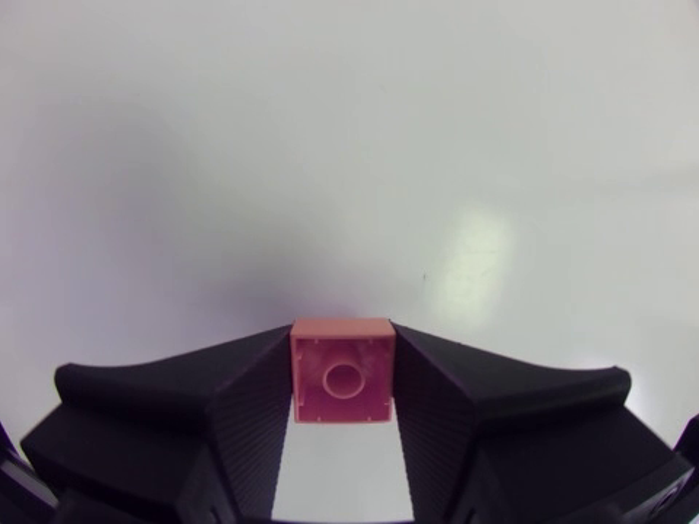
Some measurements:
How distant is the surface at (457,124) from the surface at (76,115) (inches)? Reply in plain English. The distance separating the surface at (76,115) and the surface at (457,124) is roughly 7.3 in.
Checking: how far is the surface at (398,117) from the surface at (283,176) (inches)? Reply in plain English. The vector from the surface at (398,117) to the surface at (283,176) has a length of 2.1 in.
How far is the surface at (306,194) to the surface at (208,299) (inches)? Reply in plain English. The distance of the surface at (306,194) from the surface at (208,299) is about 2.3 in.
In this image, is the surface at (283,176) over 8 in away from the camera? Nope
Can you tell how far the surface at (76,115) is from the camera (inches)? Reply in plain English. The photo places the surface at (76,115) at a depth of 4.3 in.
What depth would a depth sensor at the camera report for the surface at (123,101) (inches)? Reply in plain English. The surface at (123,101) has a depth from the camera of 4.4 in.
